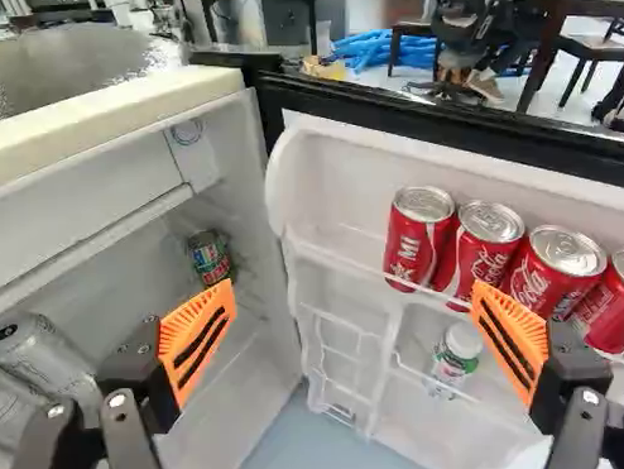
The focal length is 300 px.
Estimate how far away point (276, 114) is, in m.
0.325
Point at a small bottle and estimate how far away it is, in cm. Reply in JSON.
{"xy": [455, 353], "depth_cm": 35.0}
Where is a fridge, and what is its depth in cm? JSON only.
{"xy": [76, 192], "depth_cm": 29.1}
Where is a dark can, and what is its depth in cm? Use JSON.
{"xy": [210, 255], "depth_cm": 50.4}
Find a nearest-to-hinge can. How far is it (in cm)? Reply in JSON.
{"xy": [418, 239], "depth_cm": 26.2}
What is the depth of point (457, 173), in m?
0.270
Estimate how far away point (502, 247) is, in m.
0.237
